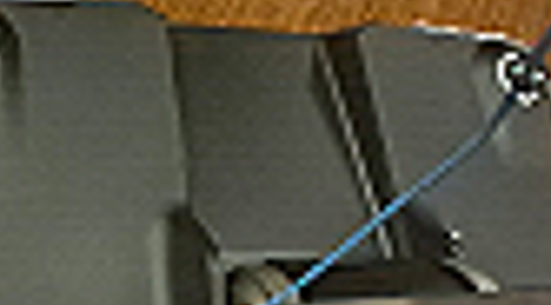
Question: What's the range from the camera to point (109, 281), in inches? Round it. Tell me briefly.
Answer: The z-distance from the camera to point (109, 281) is 16 in.

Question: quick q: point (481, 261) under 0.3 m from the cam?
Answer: no

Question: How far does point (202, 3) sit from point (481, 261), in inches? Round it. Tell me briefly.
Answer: Taking depth into account, point (481, 261) and point (202, 3) are 20 in apart.

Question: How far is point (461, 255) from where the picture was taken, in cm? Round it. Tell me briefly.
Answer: The camera is separated from point (461, 255) by 56 cm.

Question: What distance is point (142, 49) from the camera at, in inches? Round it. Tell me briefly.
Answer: The camera sees point (142, 49) at a depth of 19 in.

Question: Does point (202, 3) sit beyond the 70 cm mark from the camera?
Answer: yes

